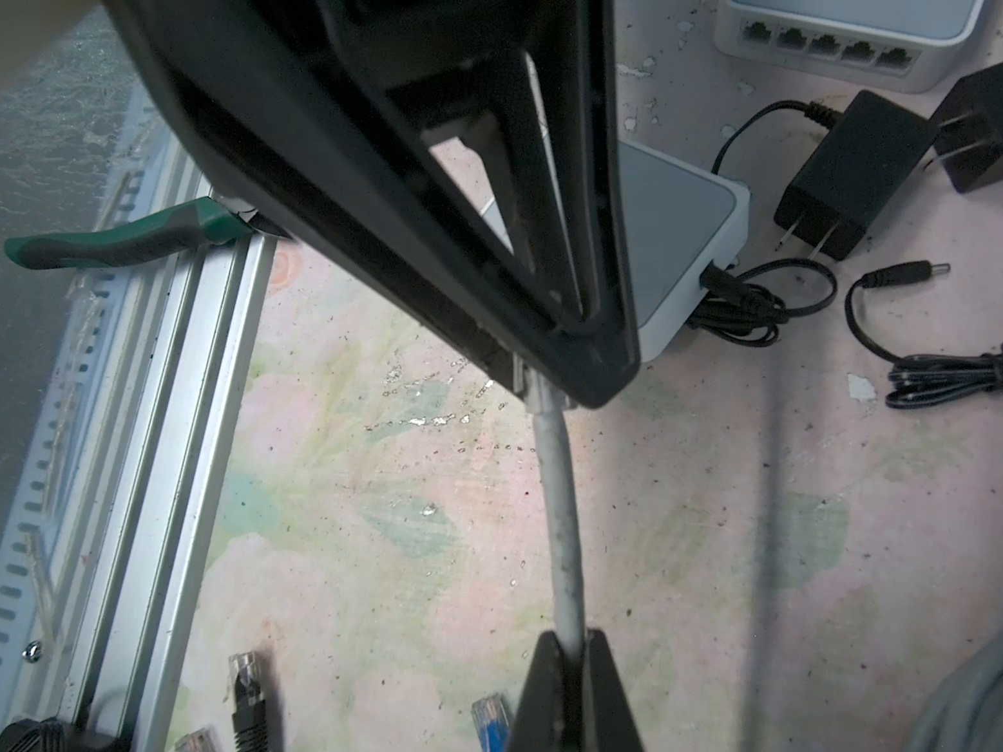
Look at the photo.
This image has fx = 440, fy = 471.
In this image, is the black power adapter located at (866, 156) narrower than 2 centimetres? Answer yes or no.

no

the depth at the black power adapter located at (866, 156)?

17.2 centimetres or so.

